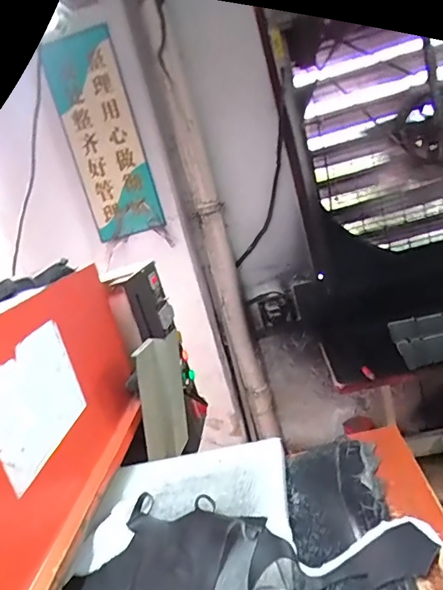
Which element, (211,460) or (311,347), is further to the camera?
(311,347)

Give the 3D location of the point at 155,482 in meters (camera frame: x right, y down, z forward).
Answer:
(-0.123, 0.347, 0.847)

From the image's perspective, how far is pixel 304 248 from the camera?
208.5cm

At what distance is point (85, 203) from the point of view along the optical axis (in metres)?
1.755

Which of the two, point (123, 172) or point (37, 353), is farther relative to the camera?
point (123, 172)

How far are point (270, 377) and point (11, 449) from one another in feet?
5.636

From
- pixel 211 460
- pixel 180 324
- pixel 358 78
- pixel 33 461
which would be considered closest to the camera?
pixel 33 461

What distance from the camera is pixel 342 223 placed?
2180mm

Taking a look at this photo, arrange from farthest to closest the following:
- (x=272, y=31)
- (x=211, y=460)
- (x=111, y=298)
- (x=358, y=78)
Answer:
(x=272, y=31), (x=358, y=78), (x=111, y=298), (x=211, y=460)

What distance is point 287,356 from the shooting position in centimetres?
221.1

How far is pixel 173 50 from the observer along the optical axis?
1.528 metres

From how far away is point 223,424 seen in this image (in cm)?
215.6

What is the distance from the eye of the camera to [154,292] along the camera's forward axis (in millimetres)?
1161

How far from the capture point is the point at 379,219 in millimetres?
2050

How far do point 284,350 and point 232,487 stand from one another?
146.6 centimetres

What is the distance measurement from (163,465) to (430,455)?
1.652 m

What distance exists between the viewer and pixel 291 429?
2.323 meters

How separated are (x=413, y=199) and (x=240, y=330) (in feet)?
3.056

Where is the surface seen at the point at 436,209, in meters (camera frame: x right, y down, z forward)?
(0.921, -0.365, 1.962)

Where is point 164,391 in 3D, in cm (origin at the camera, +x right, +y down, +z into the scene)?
(-12.4, 21.0, 99.7)

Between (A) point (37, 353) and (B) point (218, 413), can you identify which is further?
(B) point (218, 413)

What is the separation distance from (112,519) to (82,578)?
99mm

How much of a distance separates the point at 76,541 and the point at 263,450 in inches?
13.84
